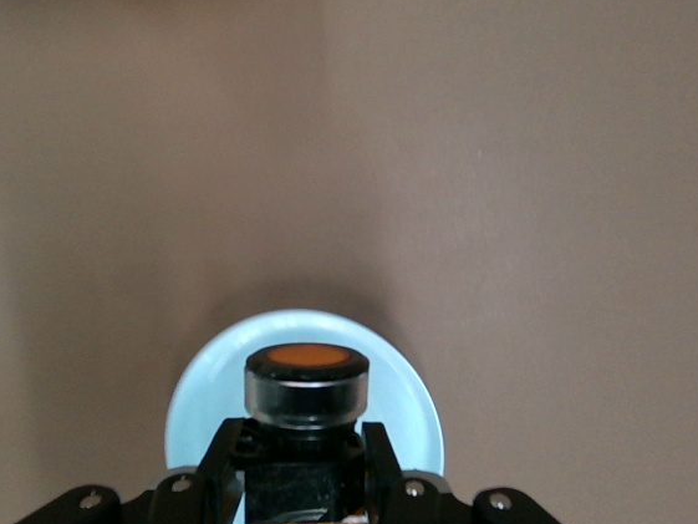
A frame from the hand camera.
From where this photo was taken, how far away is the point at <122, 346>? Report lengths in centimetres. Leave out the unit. 33.9
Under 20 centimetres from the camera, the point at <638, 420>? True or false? false
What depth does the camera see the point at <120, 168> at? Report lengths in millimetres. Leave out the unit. 338
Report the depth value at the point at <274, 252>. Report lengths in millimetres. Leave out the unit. 330
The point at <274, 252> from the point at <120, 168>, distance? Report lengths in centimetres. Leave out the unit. 12.6
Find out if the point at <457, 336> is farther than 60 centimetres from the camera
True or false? false
